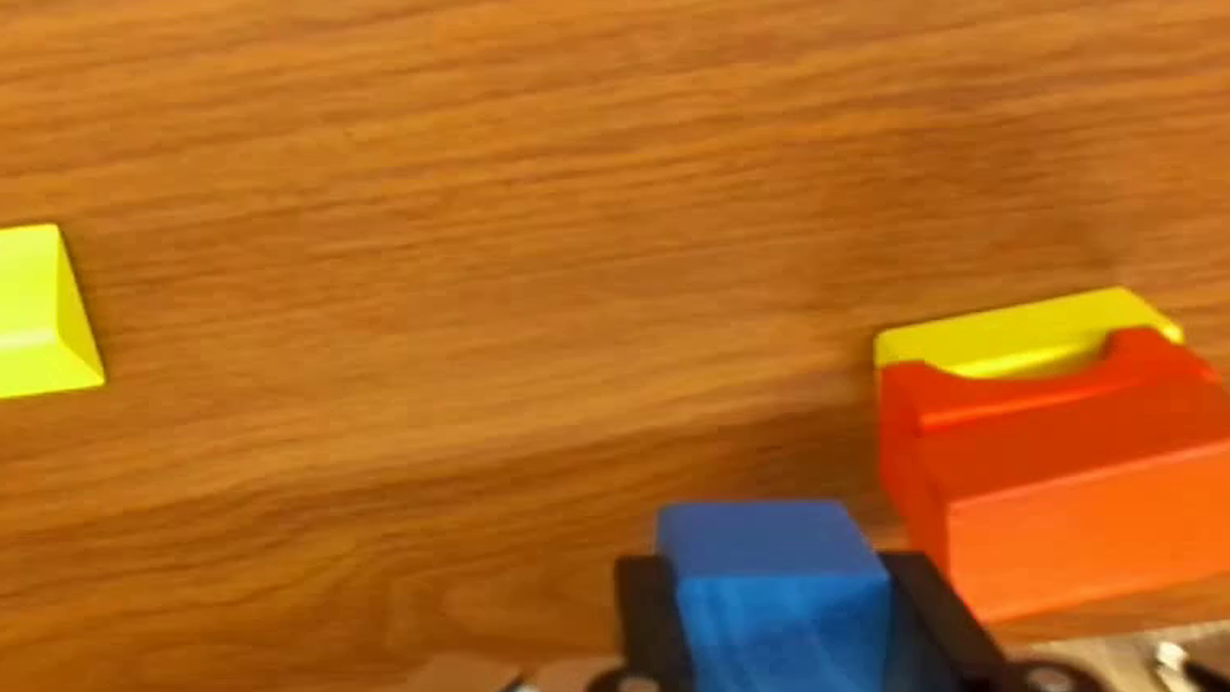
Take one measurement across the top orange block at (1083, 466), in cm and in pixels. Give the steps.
Real span: about 4.9 cm
Edges: (1070, 367), (1101, 599)
Span in the image = sqrt((1101 - 1070)^2 + (599 - 367)^2) = 234 px
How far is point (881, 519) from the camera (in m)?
0.314
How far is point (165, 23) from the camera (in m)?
0.246
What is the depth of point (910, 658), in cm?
15.2
